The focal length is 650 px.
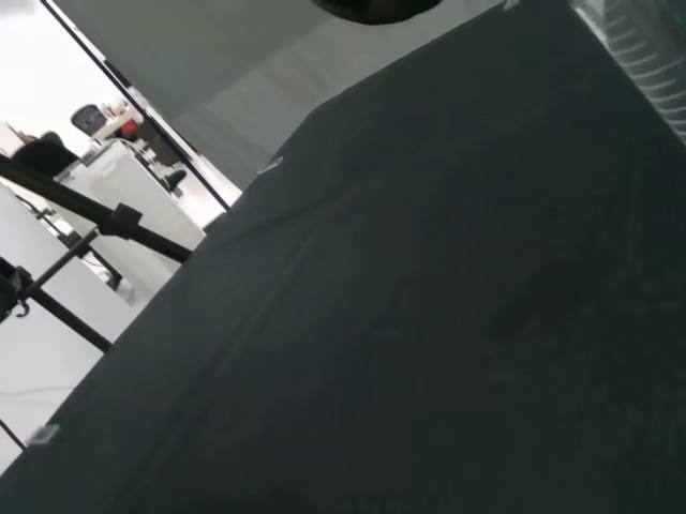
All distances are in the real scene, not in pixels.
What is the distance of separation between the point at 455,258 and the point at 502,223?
0.034m

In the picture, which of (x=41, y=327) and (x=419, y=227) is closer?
(x=419, y=227)

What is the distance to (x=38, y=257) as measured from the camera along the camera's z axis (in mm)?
2281

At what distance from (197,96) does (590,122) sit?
1.892 meters

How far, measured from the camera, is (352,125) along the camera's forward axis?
29.50 inches

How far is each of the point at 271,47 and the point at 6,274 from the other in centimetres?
116.4

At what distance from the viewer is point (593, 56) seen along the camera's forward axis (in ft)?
1.572

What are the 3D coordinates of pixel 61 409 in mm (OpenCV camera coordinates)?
(-257, 137, 597)

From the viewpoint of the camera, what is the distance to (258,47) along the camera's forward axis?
1904 mm

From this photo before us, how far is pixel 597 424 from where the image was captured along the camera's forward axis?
0.233 meters

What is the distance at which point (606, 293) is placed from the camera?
280mm

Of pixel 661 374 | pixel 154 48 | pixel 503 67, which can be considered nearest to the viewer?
pixel 661 374

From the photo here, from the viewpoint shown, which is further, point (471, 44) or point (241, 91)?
point (241, 91)

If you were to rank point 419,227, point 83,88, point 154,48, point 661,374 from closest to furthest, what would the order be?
point 661,374 → point 419,227 → point 154,48 → point 83,88

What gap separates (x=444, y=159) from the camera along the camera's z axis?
504mm

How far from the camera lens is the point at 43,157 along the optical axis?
290.7 centimetres

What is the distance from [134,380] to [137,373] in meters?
0.011

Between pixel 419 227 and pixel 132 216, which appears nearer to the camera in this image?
pixel 419 227

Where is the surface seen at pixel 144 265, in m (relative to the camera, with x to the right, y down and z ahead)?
(-0.883, 0.030, 2.876)

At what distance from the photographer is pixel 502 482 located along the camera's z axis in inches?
9.41

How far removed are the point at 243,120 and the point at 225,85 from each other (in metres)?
0.135

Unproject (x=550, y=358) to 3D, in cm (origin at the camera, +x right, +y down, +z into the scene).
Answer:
(8.4, 4.1, 27.1)

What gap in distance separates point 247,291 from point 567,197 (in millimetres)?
285
